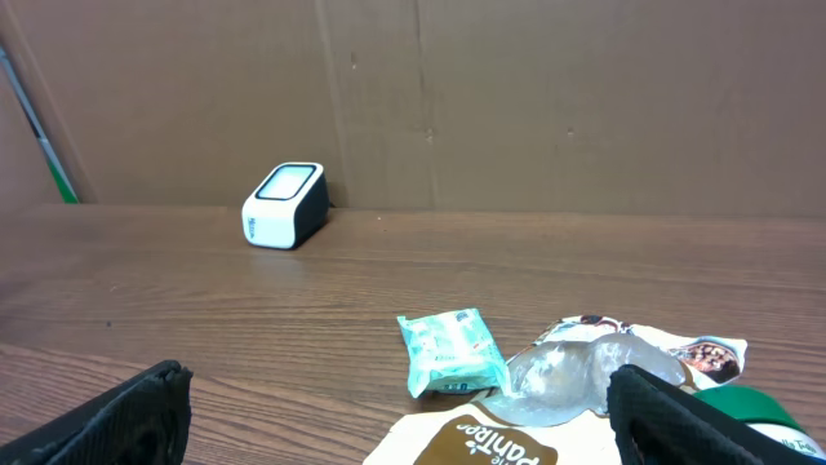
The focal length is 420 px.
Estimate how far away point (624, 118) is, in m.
0.532
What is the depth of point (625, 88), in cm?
51.7
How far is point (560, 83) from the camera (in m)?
0.534
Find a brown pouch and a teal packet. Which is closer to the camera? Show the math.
Brown pouch: at (478, 442), depth ≈ 23.3 cm
Teal packet: at (448, 350), depth ≈ 32.1 cm
Comparison: 23.3 < 32.1
Answer: brown pouch
